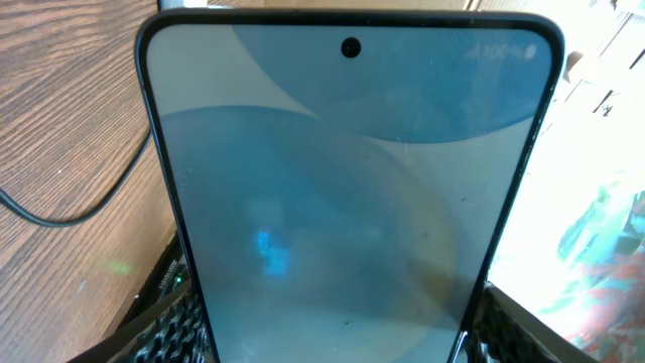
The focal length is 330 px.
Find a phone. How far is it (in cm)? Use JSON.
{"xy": [346, 120], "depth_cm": 6.5}
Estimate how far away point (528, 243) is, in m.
1.14
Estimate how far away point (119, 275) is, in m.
0.35
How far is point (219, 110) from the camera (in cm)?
6.4
